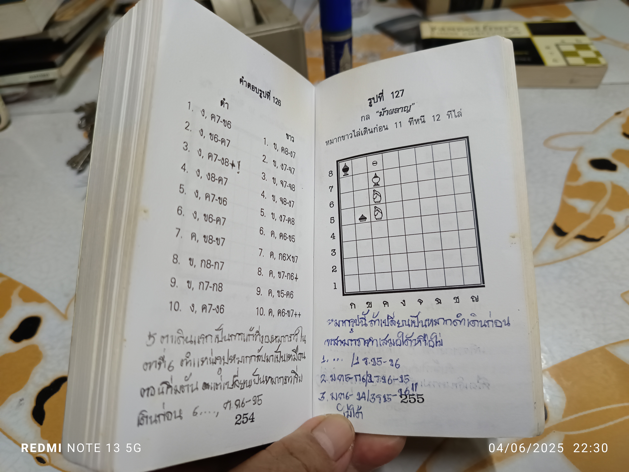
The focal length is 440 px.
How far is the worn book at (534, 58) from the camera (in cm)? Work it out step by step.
Edges: (421, 46), (595, 48)
Actual size ≈ 18.6 cm
Apparent size = √((595 − 421)² + (48 − 46)²) = 174 px
Depth = focal length × actual size ÷ apparent size = 440 × 18.6 ÷ 174 = 47.0 cm
